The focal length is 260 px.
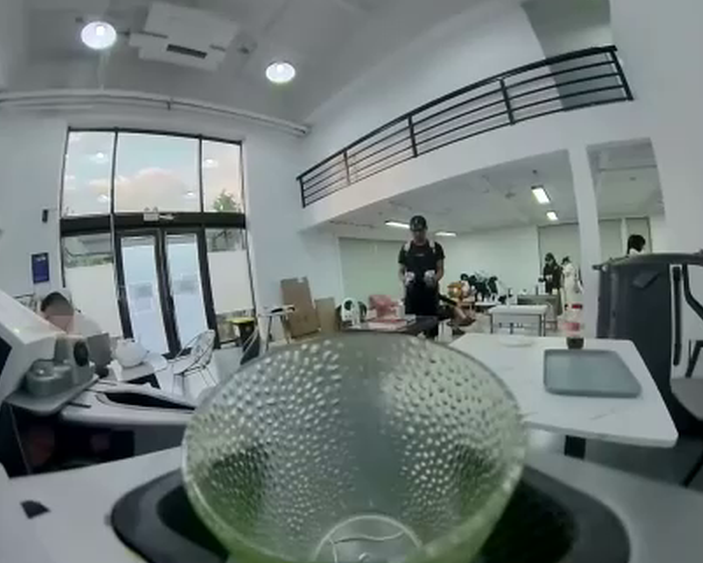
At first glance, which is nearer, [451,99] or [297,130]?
[451,99]

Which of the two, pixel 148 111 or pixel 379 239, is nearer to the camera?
pixel 148 111

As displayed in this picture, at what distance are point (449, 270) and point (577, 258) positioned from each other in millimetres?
3453

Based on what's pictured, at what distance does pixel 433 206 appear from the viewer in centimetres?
525.5

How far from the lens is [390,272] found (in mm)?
7979

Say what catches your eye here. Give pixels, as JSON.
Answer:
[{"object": "green dimpled glass cup", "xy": [353, 470]}]

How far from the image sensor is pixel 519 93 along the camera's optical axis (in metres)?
2.77

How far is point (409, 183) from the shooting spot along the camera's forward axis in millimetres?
4029

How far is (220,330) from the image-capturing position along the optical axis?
4.99m

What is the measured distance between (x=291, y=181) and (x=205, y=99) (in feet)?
8.29

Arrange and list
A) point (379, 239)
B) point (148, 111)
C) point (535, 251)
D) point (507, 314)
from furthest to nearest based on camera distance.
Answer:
point (379, 239)
point (535, 251)
point (148, 111)
point (507, 314)

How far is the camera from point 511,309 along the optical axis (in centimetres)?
317.2

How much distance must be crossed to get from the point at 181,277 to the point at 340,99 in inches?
188.32

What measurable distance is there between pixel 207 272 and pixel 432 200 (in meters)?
4.57

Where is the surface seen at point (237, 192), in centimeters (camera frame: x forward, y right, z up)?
(546.2, -245.6, 197.9)

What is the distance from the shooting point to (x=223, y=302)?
16.760ft

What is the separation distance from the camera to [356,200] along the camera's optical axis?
4.86 meters

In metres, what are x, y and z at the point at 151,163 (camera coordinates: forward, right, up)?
(4.272, -3.796, 2.351)
